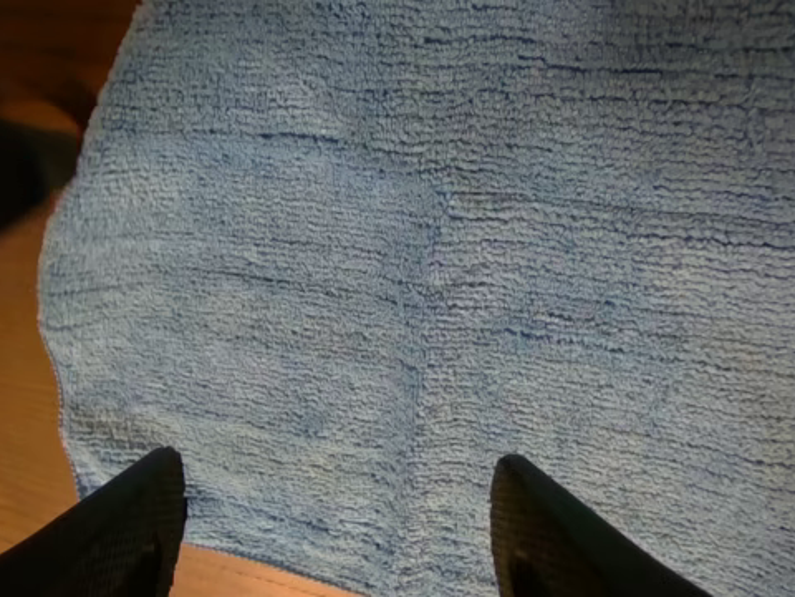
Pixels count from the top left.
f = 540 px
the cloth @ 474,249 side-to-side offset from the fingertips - Right 4.4 cm
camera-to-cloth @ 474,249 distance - 17.5 cm
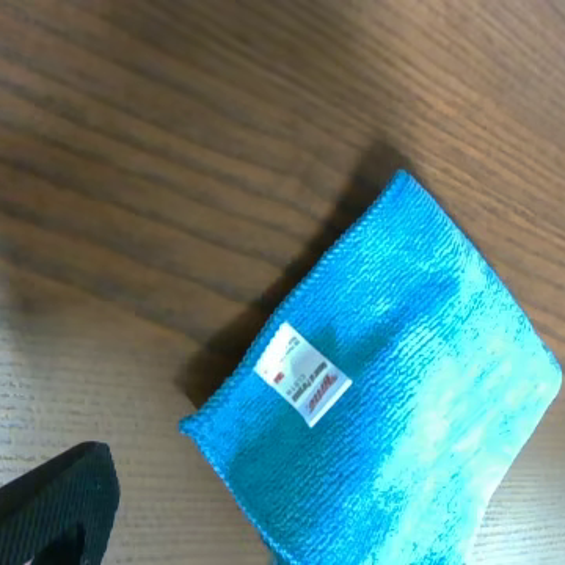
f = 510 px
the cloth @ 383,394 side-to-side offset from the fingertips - Right 1.6 cm
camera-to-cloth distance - 17.4 cm
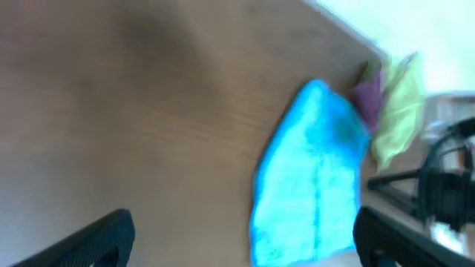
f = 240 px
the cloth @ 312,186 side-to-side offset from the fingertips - Right 12.9 cm
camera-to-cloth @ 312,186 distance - 42.7 cm
